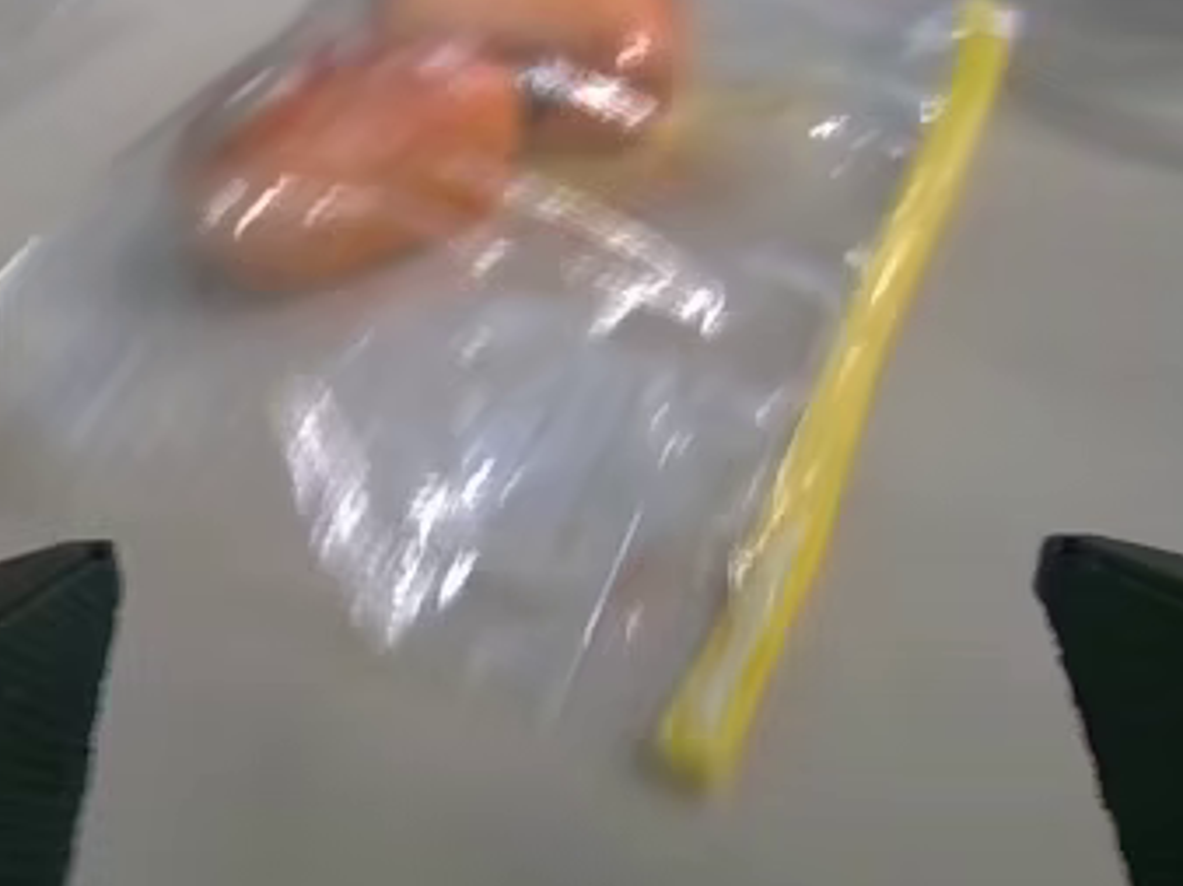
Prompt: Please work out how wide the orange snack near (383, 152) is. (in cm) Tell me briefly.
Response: The span of the orange snack near (383, 152) from edge to edge is 7.5 centimeters.

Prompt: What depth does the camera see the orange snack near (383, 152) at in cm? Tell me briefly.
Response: Relative to the camera, the orange snack near (383, 152) sits at a depth of 28.0 centimeters.

